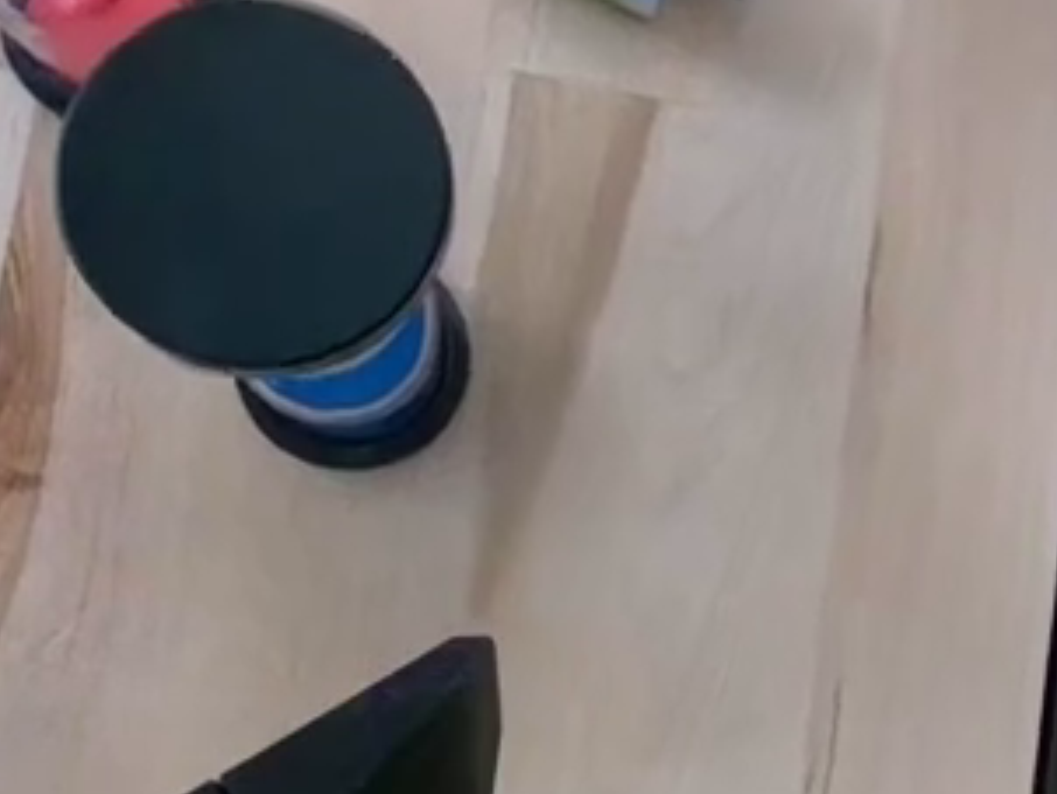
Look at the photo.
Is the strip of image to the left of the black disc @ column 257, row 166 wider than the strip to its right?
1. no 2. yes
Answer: 1
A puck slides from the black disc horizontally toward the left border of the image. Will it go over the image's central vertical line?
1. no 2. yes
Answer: 1
